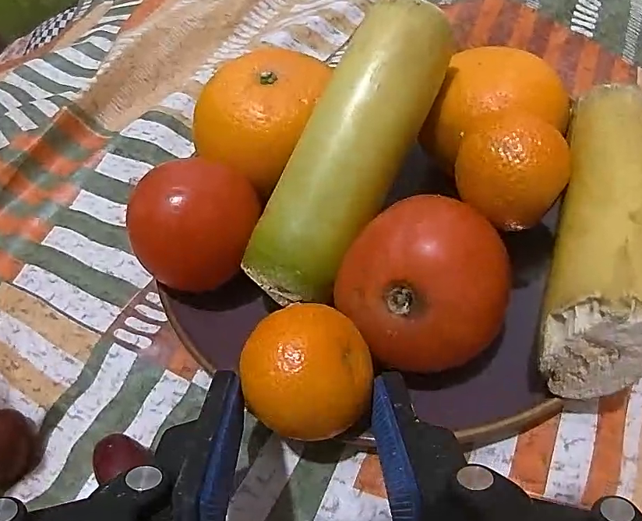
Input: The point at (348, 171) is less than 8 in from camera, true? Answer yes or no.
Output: yes
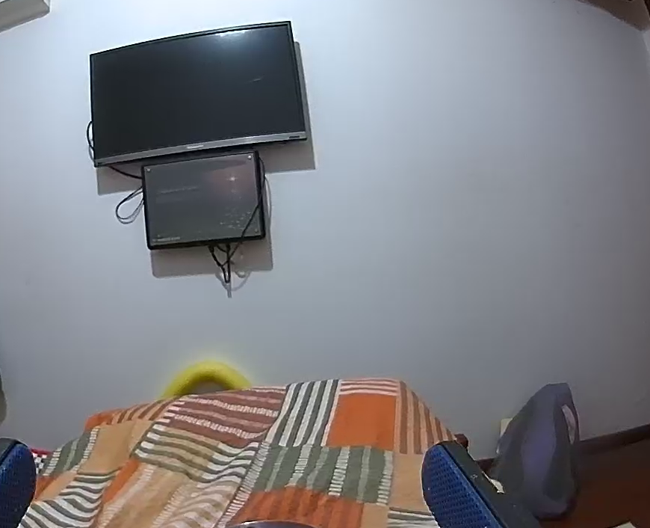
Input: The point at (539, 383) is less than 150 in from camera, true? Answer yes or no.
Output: yes
